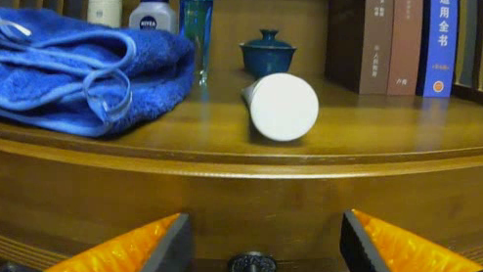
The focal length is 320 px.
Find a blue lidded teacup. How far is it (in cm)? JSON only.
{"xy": [268, 55], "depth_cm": 37.6}
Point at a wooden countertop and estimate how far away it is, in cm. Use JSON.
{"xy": [397, 123], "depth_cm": 21.9}
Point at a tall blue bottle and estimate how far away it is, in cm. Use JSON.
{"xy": [197, 16], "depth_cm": 34.6}
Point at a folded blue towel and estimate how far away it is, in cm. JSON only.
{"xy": [65, 69], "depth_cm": 15.5}
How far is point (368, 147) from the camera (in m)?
0.168
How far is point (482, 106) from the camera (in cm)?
29.8
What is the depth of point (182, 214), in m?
0.130
